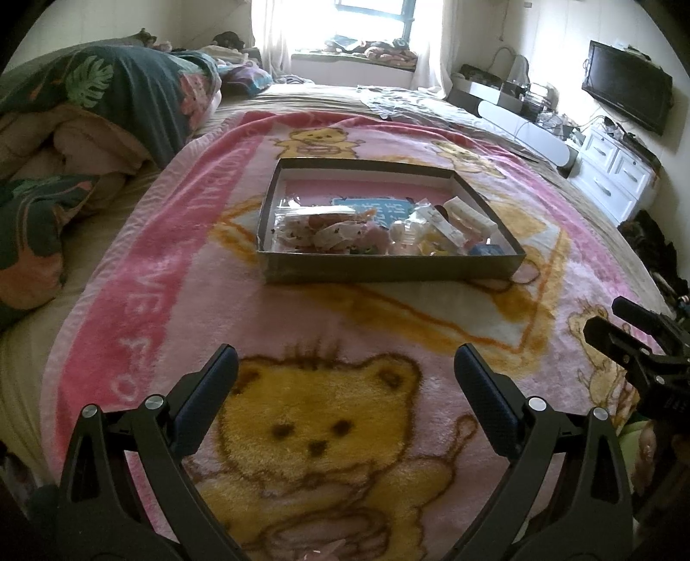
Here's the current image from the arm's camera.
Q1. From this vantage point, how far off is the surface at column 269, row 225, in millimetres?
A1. 280 mm

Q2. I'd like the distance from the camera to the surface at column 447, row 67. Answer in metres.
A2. 1.983 m

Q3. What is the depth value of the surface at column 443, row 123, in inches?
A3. 31.8 in

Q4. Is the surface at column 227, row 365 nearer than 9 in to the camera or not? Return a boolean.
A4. True

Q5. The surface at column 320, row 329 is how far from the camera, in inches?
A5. 8.5 in

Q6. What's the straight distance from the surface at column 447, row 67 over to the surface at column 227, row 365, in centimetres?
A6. 310.9 cm

